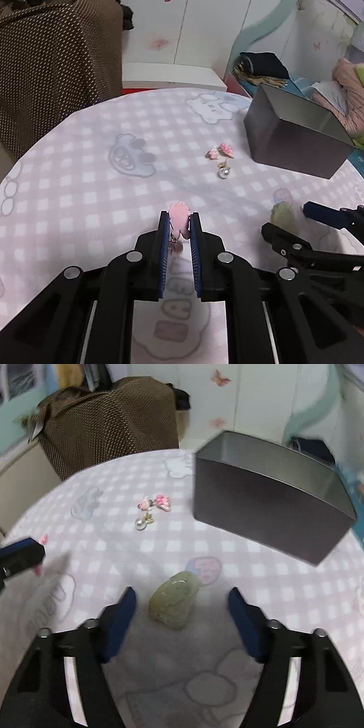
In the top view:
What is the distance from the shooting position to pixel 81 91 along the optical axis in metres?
0.48

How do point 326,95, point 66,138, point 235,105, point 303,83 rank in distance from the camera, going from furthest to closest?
point 303,83, point 326,95, point 235,105, point 66,138

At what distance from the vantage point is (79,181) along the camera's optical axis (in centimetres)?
17.9

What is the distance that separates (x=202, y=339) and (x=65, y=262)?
0.12 m

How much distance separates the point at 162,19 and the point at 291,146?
1.19m

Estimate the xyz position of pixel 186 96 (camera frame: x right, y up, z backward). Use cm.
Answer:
(0.7, 13.7, -30.5)

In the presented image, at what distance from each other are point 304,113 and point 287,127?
0.394 ft

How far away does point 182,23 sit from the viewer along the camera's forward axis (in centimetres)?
96.1

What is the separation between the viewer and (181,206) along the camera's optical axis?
14.0 cm

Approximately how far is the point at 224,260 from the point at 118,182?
0.14 meters

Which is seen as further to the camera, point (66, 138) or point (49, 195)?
point (66, 138)

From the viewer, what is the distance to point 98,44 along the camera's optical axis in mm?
487

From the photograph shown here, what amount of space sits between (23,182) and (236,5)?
1.41 meters

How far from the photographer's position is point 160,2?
826mm

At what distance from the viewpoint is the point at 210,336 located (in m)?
0.12

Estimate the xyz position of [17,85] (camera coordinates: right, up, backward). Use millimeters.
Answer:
(-513, 288, -415)

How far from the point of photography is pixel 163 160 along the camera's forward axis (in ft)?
0.70

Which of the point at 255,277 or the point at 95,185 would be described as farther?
the point at 95,185

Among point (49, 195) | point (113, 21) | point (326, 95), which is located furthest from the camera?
point (326, 95)

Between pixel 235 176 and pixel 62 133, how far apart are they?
21.0cm

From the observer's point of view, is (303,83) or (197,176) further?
(303,83)

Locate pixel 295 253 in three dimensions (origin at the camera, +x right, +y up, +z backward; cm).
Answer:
(8.0, -5.2, -12.1)

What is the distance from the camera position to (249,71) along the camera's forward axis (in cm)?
102.4
